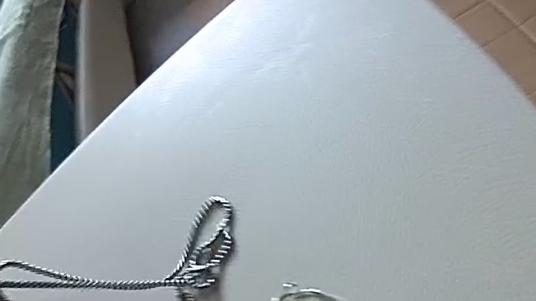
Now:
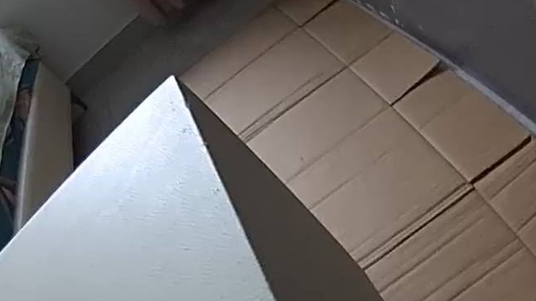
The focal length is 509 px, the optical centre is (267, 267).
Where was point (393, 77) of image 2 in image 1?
out of view
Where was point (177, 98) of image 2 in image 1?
out of view
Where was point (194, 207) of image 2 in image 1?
[424, 54]
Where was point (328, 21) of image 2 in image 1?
out of view
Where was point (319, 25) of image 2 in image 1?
out of view
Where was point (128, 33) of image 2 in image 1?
out of view
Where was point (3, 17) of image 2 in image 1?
out of view
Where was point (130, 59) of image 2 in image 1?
out of view
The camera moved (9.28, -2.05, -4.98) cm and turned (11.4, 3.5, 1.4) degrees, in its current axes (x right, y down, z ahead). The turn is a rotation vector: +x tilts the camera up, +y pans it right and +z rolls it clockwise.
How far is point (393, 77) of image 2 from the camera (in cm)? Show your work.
Same point in image 1: out of view, so can't triangulate
Estimated depth ≈ 89.0 cm
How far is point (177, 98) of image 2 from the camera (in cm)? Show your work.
Same point in image 1: out of view, so can't triangulate
Estimated depth ≈ 34.1 cm
